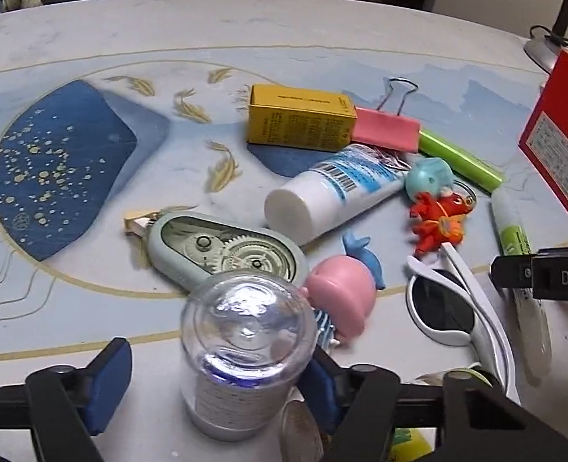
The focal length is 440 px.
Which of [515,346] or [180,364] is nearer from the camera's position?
[180,364]

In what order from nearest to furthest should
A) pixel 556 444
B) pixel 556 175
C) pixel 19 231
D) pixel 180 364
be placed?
pixel 556 444 < pixel 180 364 < pixel 19 231 < pixel 556 175

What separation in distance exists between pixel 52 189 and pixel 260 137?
0.143 metres

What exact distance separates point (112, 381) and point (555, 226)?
0.343 metres

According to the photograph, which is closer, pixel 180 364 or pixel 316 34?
pixel 180 364

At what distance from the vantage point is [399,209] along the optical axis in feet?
0.931

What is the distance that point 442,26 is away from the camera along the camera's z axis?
613 mm

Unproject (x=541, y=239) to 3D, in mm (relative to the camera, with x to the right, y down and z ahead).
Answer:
(202, 5, 298)

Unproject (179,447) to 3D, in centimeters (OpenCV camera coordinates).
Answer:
(-4.0, 8.8, 16.0)

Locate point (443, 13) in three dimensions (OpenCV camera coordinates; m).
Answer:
(0.510, -0.656, 1.165)

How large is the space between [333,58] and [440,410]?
0.401 metres

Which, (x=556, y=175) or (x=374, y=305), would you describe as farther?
(x=556, y=175)

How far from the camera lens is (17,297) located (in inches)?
7.43

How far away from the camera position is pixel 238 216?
254 millimetres

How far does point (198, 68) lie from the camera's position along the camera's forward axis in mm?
368

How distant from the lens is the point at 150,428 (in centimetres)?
16.2

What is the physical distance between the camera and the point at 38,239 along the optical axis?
0.215 metres

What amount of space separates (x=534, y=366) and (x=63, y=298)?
0.256m

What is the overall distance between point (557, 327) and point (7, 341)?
0.318m

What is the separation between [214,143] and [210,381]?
0.211m

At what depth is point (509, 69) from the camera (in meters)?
0.548

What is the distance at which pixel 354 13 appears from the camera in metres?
0.552

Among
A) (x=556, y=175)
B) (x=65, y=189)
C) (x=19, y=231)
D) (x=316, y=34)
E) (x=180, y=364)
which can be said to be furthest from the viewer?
(x=316, y=34)
